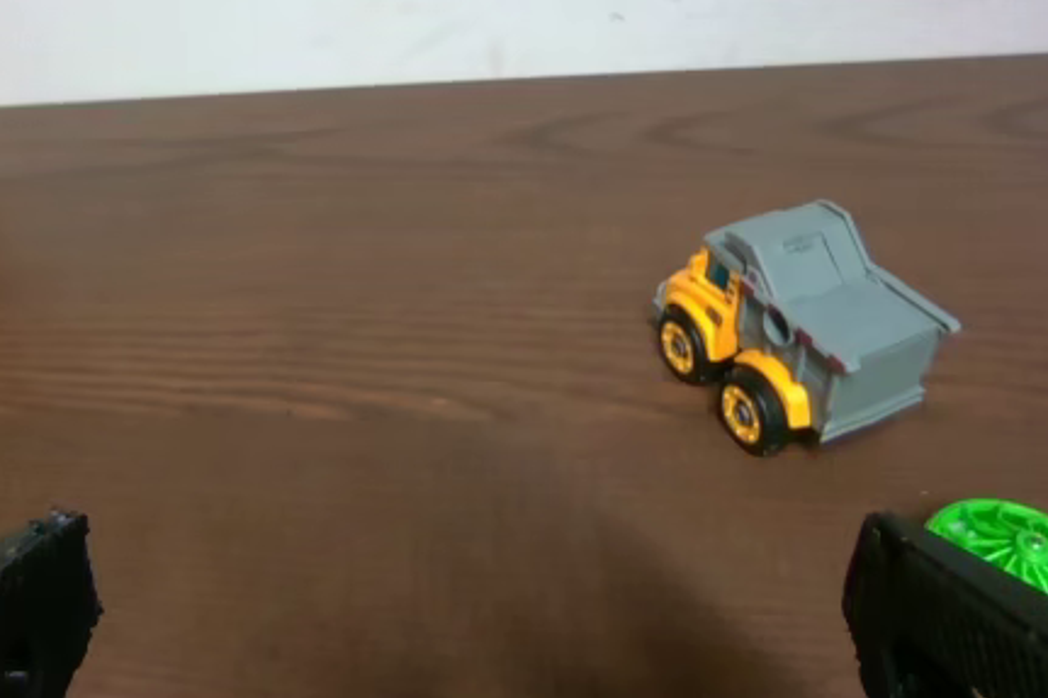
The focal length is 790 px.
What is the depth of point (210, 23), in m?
0.606
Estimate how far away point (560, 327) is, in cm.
36.9
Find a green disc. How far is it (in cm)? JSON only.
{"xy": [1012, 533], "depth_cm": 23.6}
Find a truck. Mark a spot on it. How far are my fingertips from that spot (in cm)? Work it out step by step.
Where the fingertips would meet: at (449, 555), depth ≈ 9.5 cm
Truck: at (796, 327), depth ≈ 26.6 cm
Ahead = object depth − fingertip depth = 26.6 − 9.5 = 17.1 cm
Right of the fingertips ≈ 11.5 cm
Down from the fingertips ≈ -1.7 cm
Total distance = √(ahead² + right² + down²) = √(17.1² + 11.5² + (-1.7)²) = 20.7 cm
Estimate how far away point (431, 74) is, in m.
0.612
